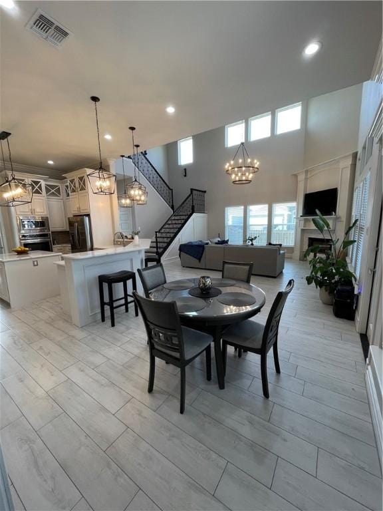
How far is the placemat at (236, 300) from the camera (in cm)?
204.3
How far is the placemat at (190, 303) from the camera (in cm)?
195.5
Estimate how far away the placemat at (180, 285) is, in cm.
251.0
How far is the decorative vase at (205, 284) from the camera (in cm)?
221.7
